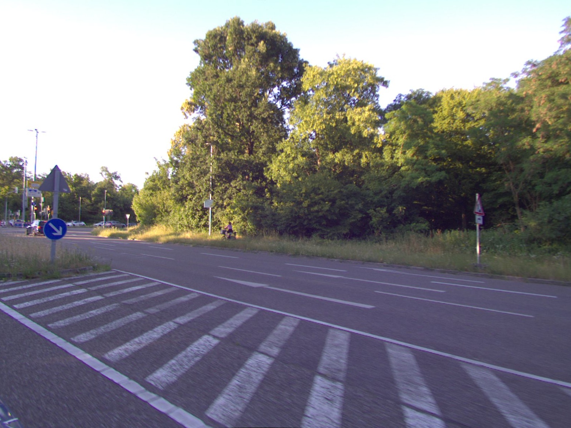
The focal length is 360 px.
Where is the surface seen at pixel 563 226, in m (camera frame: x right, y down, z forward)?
(12.43, 0.54, 16.78)

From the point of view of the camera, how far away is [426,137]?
28.1 metres

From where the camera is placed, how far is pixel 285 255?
1988 centimetres

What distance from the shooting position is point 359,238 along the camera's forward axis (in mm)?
28939

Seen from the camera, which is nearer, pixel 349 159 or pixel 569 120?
pixel 569 120

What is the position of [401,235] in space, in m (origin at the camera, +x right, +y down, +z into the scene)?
(8.34, 1.50, 26.35)

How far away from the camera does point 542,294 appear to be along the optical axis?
31.8ft

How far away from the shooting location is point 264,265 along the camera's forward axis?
47.2 feet

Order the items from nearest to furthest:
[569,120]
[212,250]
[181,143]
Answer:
[569,120]
[212,250]
[181,143]

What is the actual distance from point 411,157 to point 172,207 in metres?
28.4

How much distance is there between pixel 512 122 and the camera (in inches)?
880

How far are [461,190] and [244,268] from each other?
22.7m

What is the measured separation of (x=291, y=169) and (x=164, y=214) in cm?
2214

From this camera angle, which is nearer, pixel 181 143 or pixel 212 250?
pixel 212 250

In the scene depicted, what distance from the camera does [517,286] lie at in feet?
37.1

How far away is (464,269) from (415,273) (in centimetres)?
177

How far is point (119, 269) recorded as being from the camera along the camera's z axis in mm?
11042

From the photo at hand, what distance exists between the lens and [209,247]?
24.5 m

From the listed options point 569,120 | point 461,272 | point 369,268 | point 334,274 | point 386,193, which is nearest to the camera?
point 334,274

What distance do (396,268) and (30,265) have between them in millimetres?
13113

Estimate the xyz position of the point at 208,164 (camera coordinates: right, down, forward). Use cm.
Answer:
(-720, -444, 3264)

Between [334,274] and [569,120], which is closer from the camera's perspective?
[334,274]

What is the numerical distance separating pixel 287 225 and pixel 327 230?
3.22 meters
